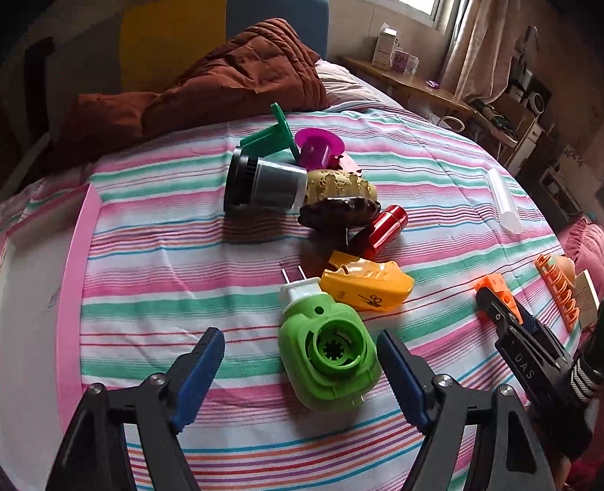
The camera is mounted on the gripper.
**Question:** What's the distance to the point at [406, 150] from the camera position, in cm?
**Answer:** About 34.0 cm.

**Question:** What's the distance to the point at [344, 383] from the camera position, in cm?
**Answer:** Looks like 10.1 cm.

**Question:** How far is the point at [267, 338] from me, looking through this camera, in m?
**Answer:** 0.145 m or so.

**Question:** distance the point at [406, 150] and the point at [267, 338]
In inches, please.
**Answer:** approx 13.7 in

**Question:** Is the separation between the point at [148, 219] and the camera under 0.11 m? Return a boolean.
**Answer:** false

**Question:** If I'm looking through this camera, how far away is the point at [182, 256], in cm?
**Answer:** That's 17.5 cm.

